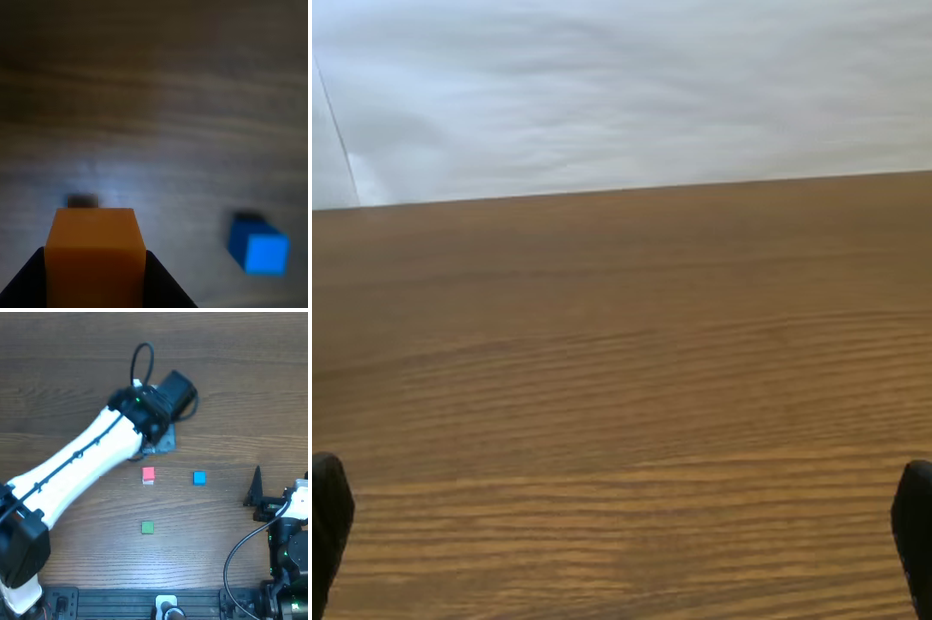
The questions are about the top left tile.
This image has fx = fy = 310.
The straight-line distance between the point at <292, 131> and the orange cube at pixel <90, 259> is 20.1 centimetres.
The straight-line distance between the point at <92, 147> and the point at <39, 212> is 6.1 centimetres.
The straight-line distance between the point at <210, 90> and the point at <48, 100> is 11.0 centimetres.
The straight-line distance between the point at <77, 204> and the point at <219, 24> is 15.6 centimetres.
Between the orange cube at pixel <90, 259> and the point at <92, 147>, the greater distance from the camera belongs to the point at <92, 147>.
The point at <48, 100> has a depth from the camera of 19.9 centimetres.
